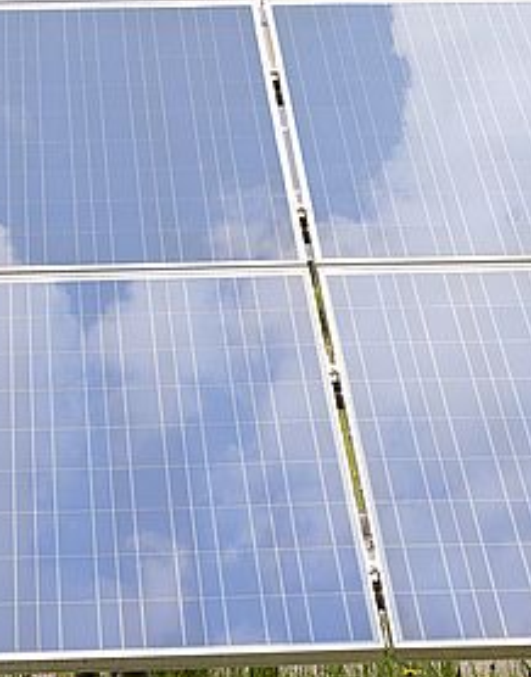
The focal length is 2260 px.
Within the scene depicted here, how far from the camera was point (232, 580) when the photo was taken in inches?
254

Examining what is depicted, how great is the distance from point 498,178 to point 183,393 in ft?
5.25

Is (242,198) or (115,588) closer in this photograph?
(115,588)

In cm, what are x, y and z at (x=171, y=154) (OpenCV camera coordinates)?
(-32, -63, 776)

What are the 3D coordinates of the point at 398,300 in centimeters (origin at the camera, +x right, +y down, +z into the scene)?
(43, -12, 733)

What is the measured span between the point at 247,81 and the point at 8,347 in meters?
1.60

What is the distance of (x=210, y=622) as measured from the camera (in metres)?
6.35

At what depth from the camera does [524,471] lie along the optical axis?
6852 millimetres

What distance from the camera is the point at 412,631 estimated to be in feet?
20.8

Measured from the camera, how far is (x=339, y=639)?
6293 millimetres

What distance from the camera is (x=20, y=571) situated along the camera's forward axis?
253 inches

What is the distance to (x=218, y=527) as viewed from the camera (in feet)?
21.5

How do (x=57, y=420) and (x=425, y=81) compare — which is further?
(x=425, y=81)

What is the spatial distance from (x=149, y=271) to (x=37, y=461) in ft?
2.87

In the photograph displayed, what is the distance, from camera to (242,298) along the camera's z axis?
723 centimetres

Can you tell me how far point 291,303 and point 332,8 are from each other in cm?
168

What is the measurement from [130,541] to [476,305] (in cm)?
154

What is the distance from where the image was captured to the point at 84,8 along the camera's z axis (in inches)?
329

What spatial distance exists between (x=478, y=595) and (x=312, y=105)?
7.32 feet

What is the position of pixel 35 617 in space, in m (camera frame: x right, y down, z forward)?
(-0.64, 0.78, 6.32)
